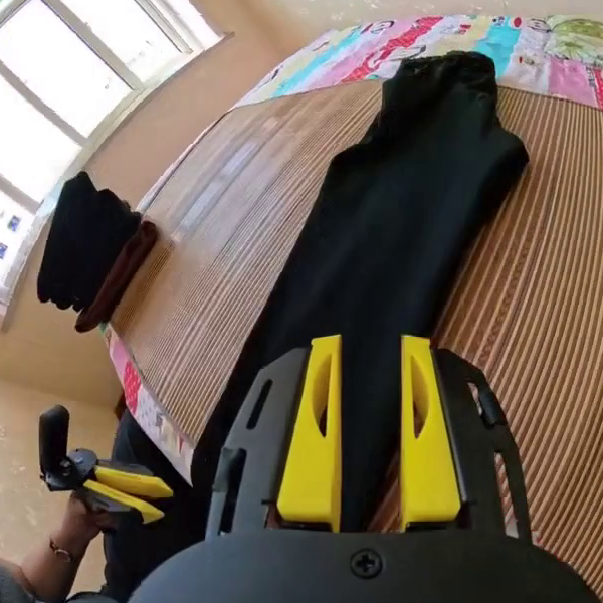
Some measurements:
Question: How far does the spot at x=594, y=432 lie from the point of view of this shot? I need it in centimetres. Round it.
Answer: Roughly 13 centimetres from the viewpoint.

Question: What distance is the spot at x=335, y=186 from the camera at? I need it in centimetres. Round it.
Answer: Maybe 41 centimetres.

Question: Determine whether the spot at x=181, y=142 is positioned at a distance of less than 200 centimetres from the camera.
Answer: yes

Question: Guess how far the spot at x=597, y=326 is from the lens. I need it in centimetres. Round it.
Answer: Estimated at 17 centimetres.

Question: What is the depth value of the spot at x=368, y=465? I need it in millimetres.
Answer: The depth is 220 millimetres.

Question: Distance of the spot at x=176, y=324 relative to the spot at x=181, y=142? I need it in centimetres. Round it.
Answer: They're about 128 centimetres apart.

